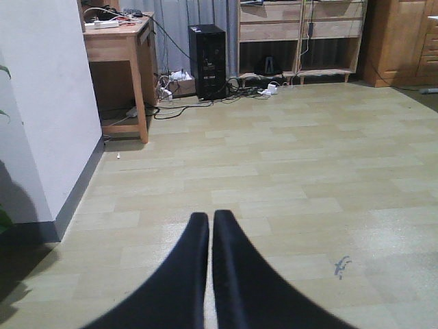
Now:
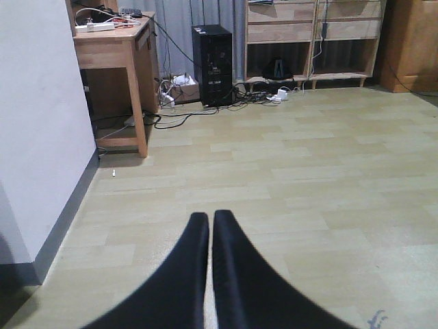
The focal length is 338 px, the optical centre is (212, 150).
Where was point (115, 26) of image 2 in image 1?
[119, 24]
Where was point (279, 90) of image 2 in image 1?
[269, 85]
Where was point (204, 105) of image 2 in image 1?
[199, 99]
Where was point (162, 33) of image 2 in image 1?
[161, 32]
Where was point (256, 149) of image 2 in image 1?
[246, 136]
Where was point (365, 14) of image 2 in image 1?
[348, 15]
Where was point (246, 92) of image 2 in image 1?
[239, 86]
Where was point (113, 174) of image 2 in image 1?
[118, 156]
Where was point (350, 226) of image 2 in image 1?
[326, 195]
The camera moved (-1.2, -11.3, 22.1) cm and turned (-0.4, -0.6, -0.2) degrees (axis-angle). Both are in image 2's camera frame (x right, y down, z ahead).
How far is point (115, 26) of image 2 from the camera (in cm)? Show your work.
Same point in image 1: (119, 24)
Lens distortion: small
Corrected for the turn = (119, 24) rotated by (0.4, 0.6, 0.2) degrees = (123, 21)
Shift in x = 123 − 115 = 8 px, too small to triangulate
Depth ≈ 197.0 cm
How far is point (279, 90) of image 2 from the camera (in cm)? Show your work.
Same point in image 1: (269, 85)
Lens distortion: small
Corrected for the turn = (269, 85) rotated by (0.4, 0.6, 0.2) degrees = (273, 83)
Shift in y = 83 − 90 = -7 px, too small to triangulate
Depth ≈ 295.8 cm
